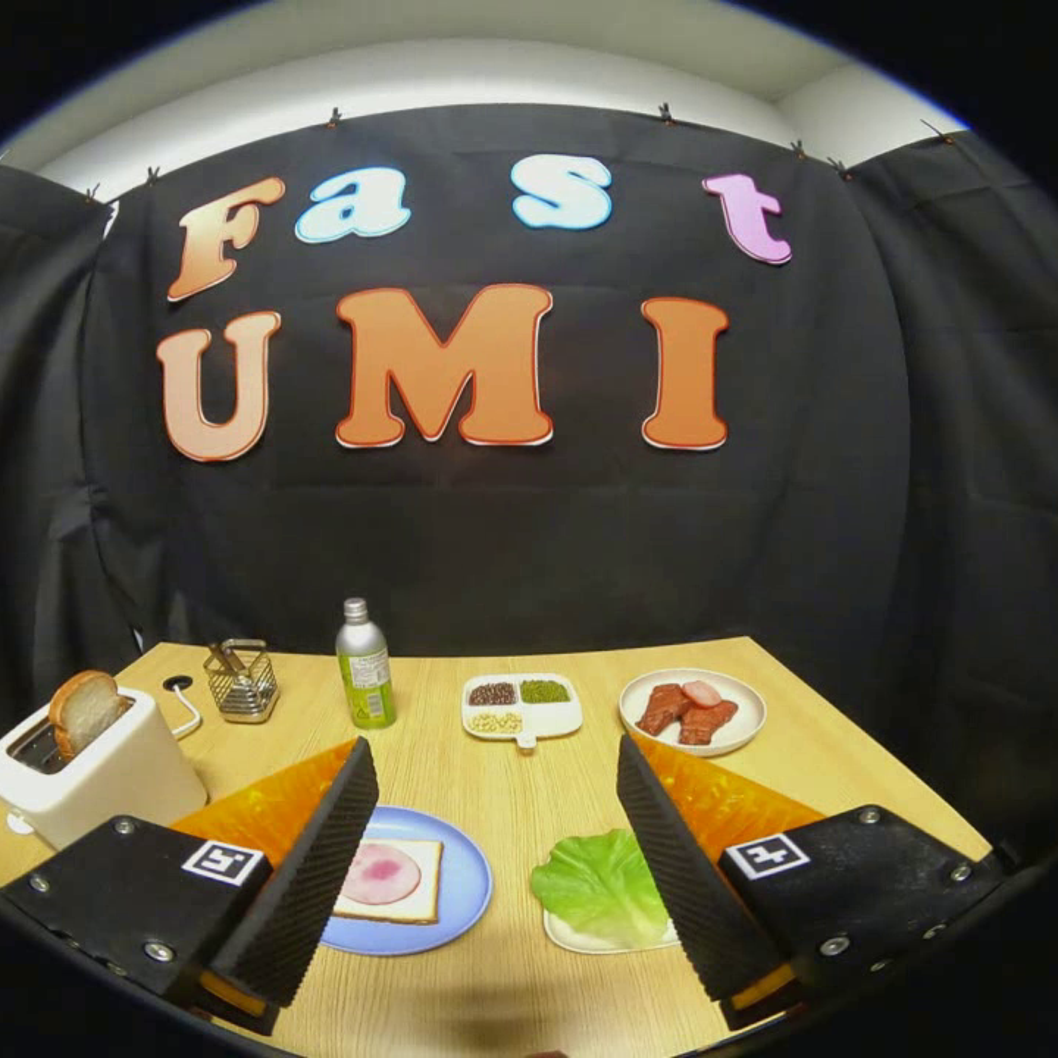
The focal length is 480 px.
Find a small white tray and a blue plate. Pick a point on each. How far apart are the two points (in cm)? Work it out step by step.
Small white tray: pixel (553, 717), depth ≈ 58.8 cm
Blue plate: pixel (462, 898), depth ≈ 29.6 cm
Difference across the image ≈ 13.1 cm
Depth difference = 58.8 - 29.6 = 29.2 cm
Total distance = √(difference across the image² + depth difference²) = √(13.1² + 29.2²) = 32.0 cm
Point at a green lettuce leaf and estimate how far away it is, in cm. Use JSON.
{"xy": [592, 883], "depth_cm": 31.0}
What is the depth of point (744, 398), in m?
0.747
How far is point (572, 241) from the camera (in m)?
0.673
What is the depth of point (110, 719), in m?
0.299
